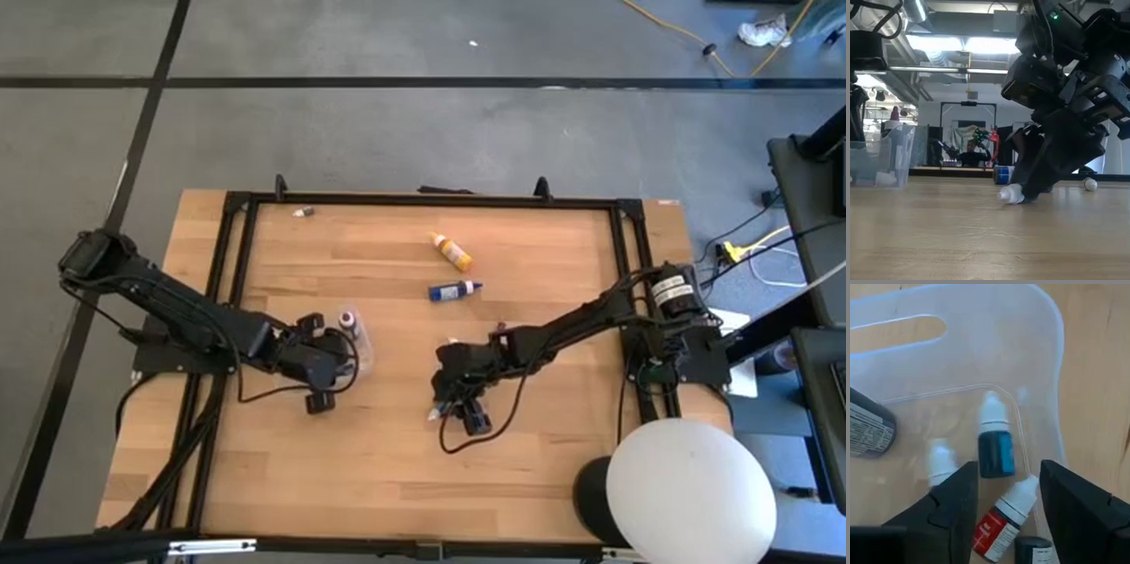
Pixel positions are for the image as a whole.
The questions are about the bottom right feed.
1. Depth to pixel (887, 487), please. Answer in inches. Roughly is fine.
6 inches or so.
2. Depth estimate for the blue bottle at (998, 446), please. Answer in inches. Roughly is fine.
The depth is 6 inches.
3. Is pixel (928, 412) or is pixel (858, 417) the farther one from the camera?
It would be pixel (928, 412).
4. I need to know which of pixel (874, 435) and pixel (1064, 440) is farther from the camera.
Pixel (1064, 440) is further away.
